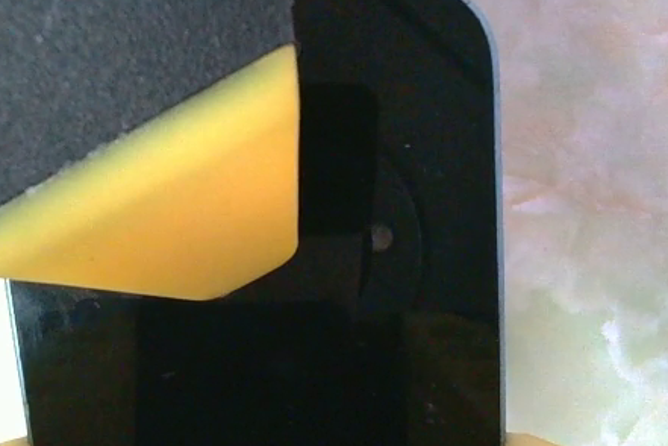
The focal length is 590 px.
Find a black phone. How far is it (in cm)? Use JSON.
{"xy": [285, 437], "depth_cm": 8.4}
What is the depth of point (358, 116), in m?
0.079
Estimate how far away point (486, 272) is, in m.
0.082
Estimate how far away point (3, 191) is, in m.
0.046
